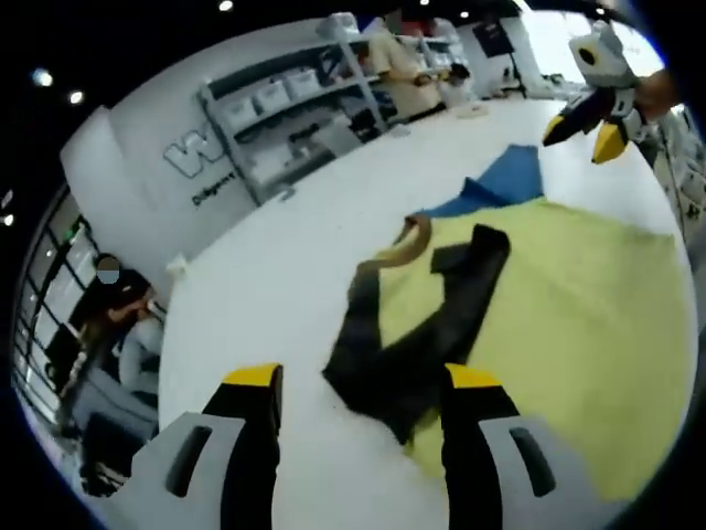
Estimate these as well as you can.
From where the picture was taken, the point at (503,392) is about 7.4 cm away.
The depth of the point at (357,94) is 253.1 cm.
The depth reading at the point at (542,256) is 20.3 cm.
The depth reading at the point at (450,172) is 45.6 cm.
